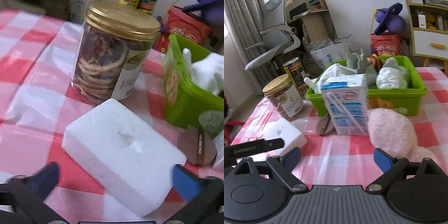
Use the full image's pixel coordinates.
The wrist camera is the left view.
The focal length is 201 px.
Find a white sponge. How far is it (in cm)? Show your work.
Pixel: (122, 146)
Opposite edges: (78, 118), (169, 191)
Span in the image = √((169 - 78)² + (191 - 118)²) = 117 px
Physical span ≈ 9.9 cm
Depth = focal length × physical span / span in the image = 201 × 9.9 / 117 = 17.0 cm
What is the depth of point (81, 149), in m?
0.164
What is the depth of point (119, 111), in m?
0.185
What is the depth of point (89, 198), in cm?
16.3
